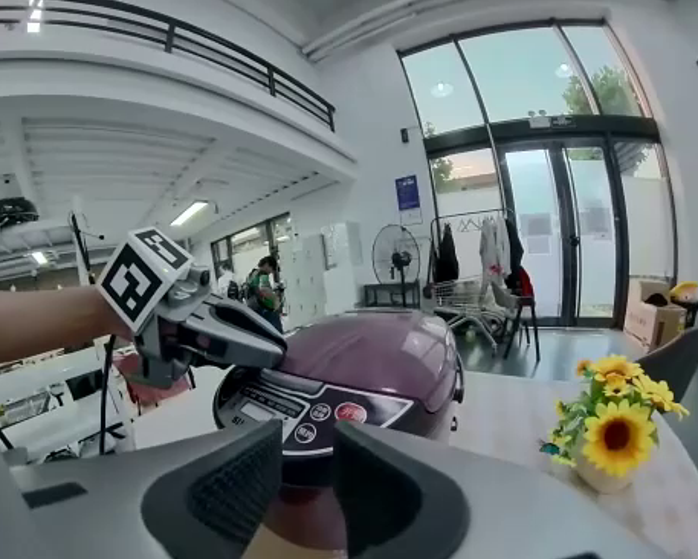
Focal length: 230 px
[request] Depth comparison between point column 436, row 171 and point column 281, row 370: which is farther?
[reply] point column 436, row 171
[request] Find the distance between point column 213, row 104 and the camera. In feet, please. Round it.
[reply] 5
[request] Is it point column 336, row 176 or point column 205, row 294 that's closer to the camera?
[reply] point column 205, row 294
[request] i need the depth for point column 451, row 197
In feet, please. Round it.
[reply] 10
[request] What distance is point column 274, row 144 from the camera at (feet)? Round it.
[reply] 7
